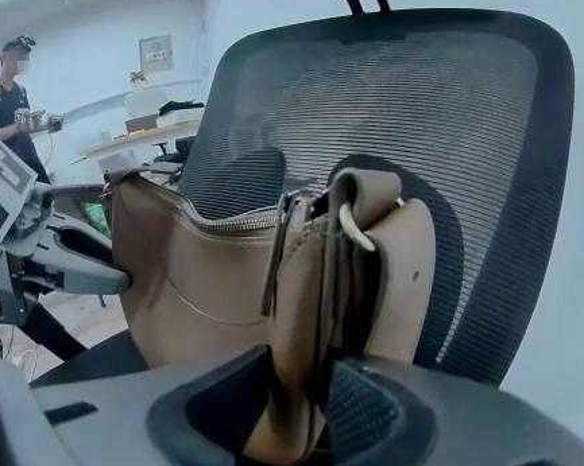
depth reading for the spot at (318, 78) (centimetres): 21.1
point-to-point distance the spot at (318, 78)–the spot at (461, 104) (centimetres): 15.6
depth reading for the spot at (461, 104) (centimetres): 13.4
